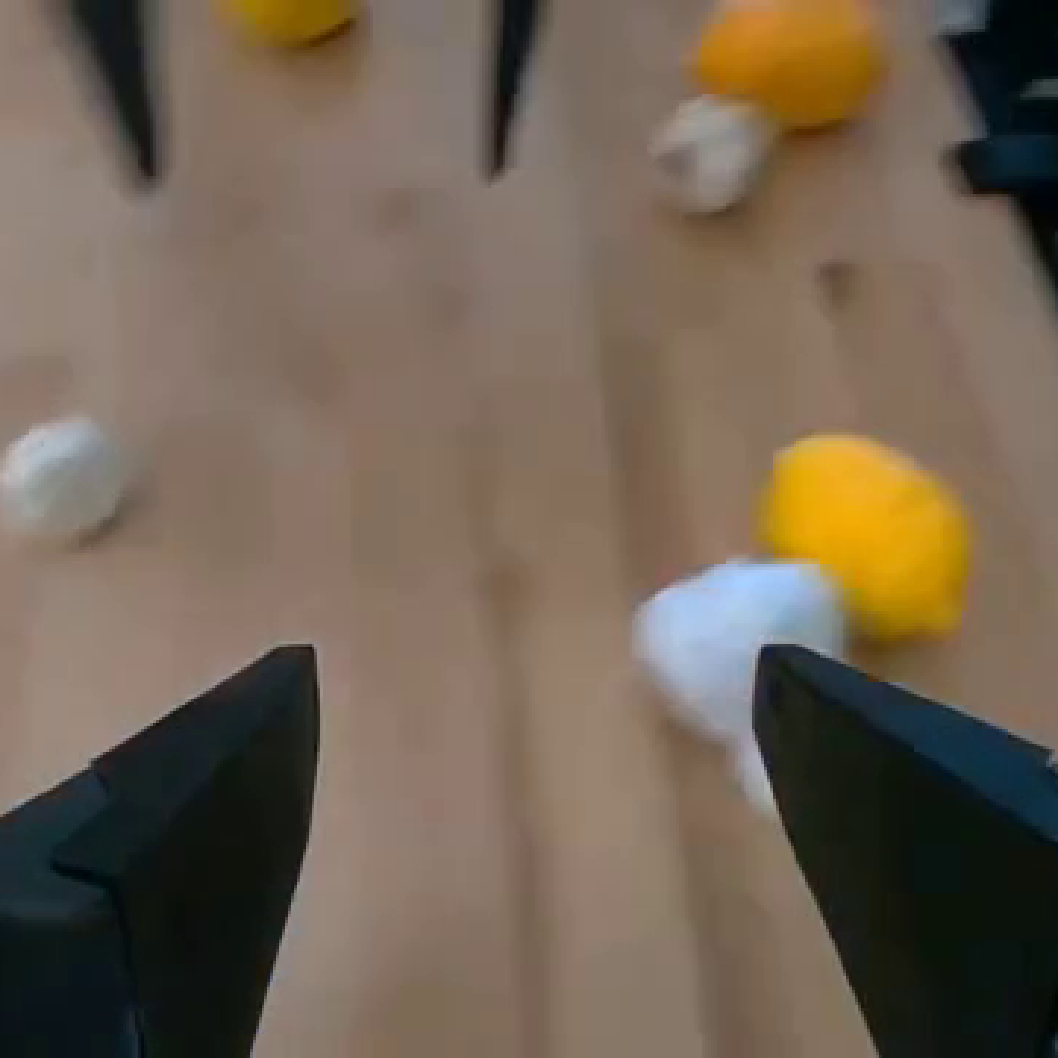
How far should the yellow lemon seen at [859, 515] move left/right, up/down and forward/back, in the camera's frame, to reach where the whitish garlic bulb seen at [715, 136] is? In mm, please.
left by 19, up by 143, forward by 80
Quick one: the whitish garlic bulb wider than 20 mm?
yes
